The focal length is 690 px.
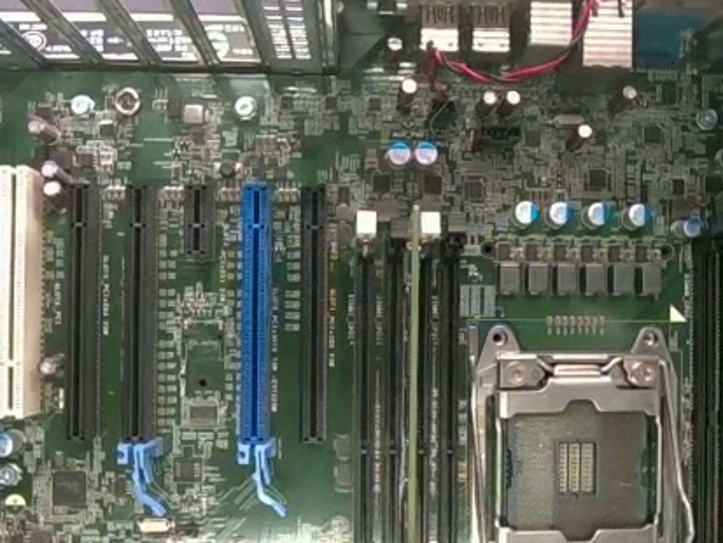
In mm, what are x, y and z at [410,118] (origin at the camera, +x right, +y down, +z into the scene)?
(18, -56, 257)

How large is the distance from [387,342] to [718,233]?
0.123 metres

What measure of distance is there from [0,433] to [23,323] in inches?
1.61

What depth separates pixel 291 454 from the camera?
0.247m

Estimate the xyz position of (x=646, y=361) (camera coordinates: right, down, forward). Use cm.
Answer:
(10.3, 3.3, 24.5)

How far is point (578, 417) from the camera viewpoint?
0.809ft

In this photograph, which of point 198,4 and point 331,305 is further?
point 331,305

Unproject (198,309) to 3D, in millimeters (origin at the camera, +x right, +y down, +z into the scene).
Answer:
(-59, 14, 250)

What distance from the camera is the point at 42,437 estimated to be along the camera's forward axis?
9.69 inches

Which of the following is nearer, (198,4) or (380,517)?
(198,4)

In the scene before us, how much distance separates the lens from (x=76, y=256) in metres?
0.244

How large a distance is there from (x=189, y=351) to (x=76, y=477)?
0.061 meters

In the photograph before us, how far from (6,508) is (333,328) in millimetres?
134

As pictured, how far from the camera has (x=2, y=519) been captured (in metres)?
0.243

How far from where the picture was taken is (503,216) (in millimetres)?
255

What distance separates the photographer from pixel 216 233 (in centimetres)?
25.2

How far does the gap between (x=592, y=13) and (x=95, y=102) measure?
0.176 m

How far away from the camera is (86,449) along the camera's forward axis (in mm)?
246

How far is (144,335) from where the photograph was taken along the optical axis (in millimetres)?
247

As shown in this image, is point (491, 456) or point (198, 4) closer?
point (198, 4)

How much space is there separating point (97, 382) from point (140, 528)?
0.055 m
